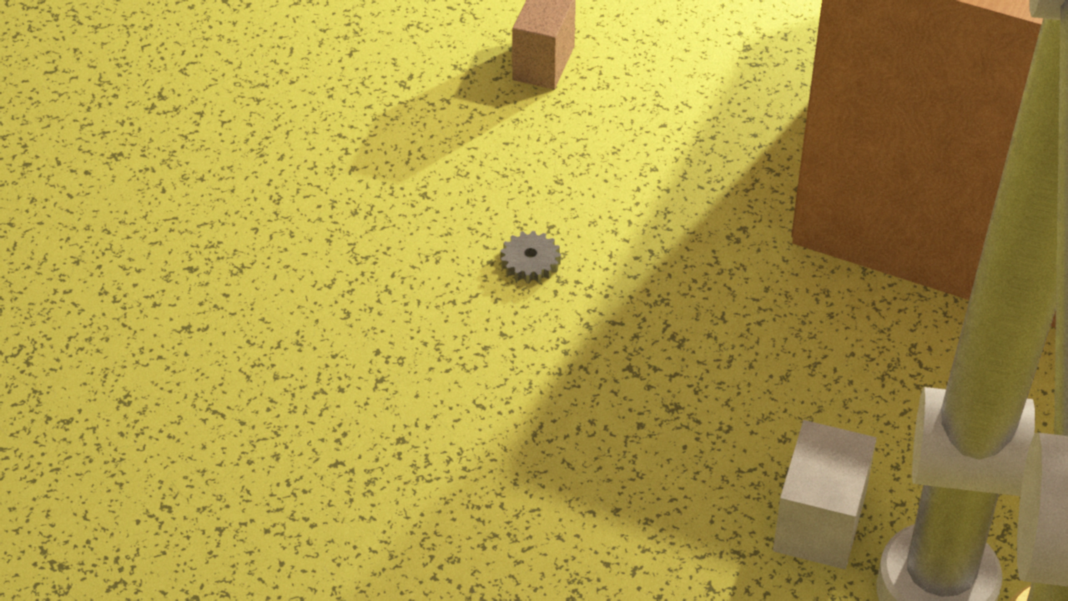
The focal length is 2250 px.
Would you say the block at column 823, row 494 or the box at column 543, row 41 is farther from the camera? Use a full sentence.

Of the block at column 823, row 494 and the box at column 543, row 41, the one with the larger depth is the box.

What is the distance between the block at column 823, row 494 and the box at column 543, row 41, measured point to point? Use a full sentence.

The distance separating the block at column 823, row 494 and the box at column 543, row 41 is roughly 55 cm.

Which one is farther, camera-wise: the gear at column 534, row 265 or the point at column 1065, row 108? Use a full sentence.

Between the gear at column 534, row 265 and the point at column 1065, row 108, the greater distance from the camera belongs to the gear at column 534, row 265.

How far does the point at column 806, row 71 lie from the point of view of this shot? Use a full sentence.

Along the camera's viewing axis, the point at column 806, row 71 is 208 cm out.

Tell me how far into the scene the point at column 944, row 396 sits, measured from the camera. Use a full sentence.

The estimated depth of the point at column 944, row 396 from the camera is 151 cm.

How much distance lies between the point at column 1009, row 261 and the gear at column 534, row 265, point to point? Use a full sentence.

The point at column 1009, row 261 and the gear at column 534, row 265 sit about 63 cm from each other.

